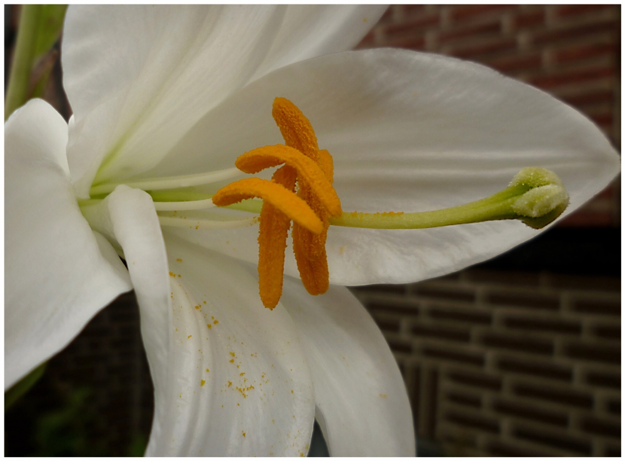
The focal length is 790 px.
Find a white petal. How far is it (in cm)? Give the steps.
Location: (410, 152)
Edges: (185, 140), (616, 165)
Span in the image = √((616 − 185)² + (165 − 140)²) = 432 px
True span ≈ 8.5 cm
Distance = focal length × true span / span in the image = 790 × 8.5 / 432 = 15.5 cm
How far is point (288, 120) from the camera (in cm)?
14.4
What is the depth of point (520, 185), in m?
0.136
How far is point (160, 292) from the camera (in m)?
0.122
